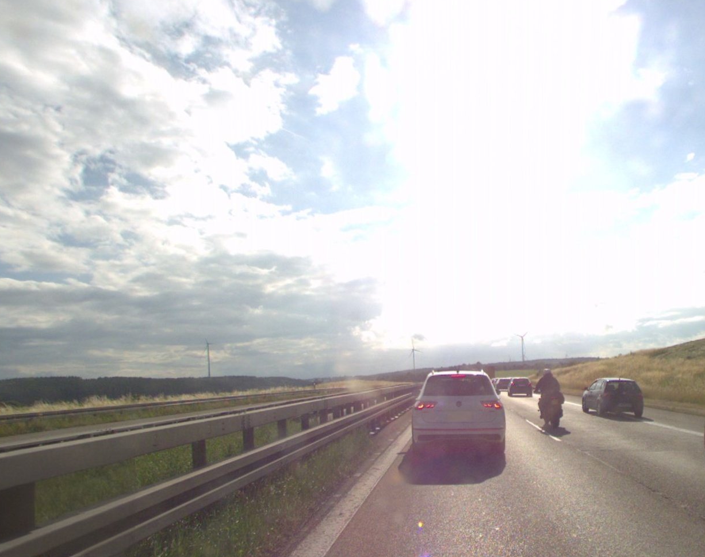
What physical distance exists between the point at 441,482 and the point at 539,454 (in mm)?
3297

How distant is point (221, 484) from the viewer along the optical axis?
17.4 feet

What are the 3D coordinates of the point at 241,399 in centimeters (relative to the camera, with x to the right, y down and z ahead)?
(-809, 899, 4301)

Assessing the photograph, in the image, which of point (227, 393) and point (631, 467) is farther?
point (227, 393)

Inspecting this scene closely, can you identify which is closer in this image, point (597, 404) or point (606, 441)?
point (606, 441)

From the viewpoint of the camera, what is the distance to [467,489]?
691cm

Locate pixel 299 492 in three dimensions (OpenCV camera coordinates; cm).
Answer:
(-63, 256, 669)

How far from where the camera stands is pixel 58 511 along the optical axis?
449cm

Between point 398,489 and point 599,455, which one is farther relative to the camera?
point 599,455

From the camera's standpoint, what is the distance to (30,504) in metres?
4.68

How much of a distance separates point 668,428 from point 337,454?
10.7 meters

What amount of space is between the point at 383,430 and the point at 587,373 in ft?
215

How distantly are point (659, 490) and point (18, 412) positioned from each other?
23.6 meters

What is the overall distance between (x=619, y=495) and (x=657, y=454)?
3973 millimetres

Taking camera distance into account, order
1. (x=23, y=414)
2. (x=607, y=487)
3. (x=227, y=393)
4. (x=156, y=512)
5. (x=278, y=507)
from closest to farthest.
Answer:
(x=156, y=512) < (x=278, y=507) < (x=607, y=487) < (x=23, y=414) < (x=227, y=393)

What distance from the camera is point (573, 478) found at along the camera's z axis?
745 centimetres

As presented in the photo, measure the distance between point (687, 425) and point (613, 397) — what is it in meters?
3.64

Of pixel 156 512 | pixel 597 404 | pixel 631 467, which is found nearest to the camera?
pixel 156 512

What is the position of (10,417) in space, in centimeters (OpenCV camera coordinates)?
(-1226, 514, 2220)

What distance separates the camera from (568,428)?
14529 millimetres

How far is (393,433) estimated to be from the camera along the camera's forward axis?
14901 mm

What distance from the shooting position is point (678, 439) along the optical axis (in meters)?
11.5

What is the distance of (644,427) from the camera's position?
14465mm
